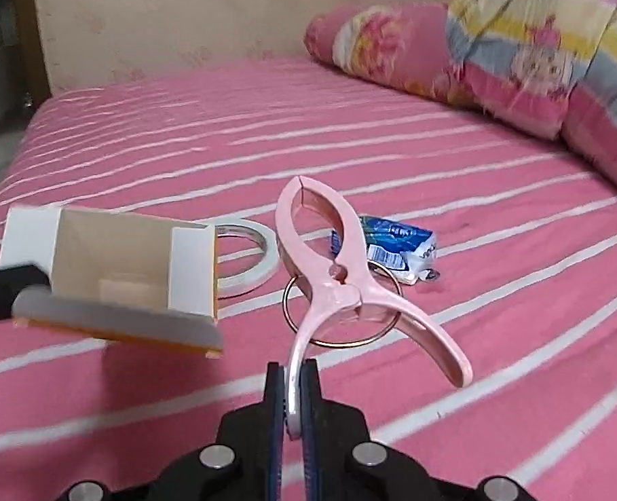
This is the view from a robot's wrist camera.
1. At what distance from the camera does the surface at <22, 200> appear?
18.3 in.
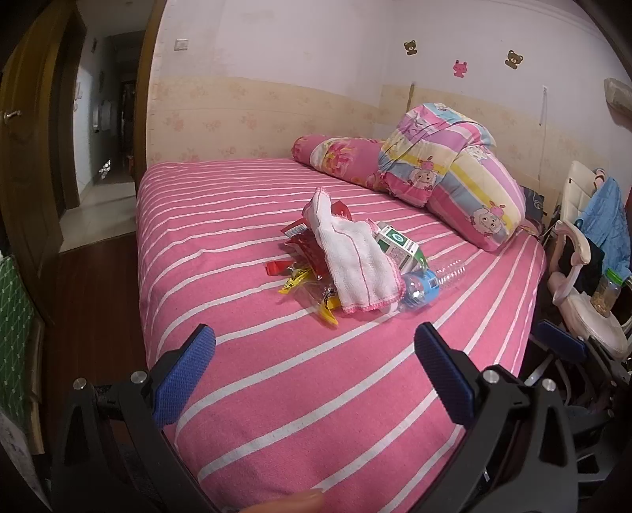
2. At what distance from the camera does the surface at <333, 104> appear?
69.8 in.
